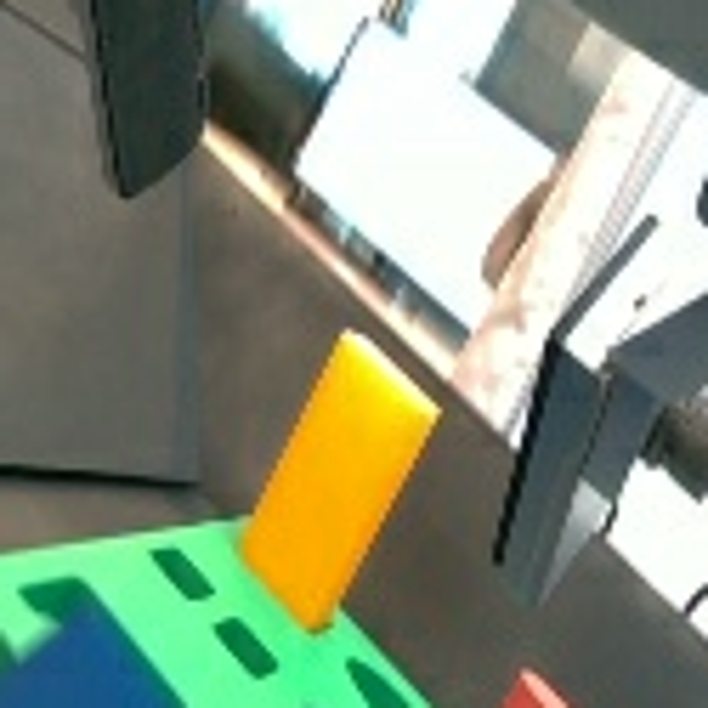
<question>Let me know the depth of the spot at pixel (535,48).</question>
<answer>2639 mm</answer>
<question>distance the spot at pixel (535,631) and the spot at pixel (314,150)</question>
<answer>2019 mm</answer>
<question>From the spot at pixel (705,642), how far is the spot at pixel (472,150)?</question>
<answer>1856 mm</answer>
<question>How far into the scene is the spot at pixel (705,642), counting from the camera?</question>
<answer>499 mm</answer>
<question>What's the camera's distance to the spot at pixel (314,150)?</question>
<answer>2459 mm</answer>
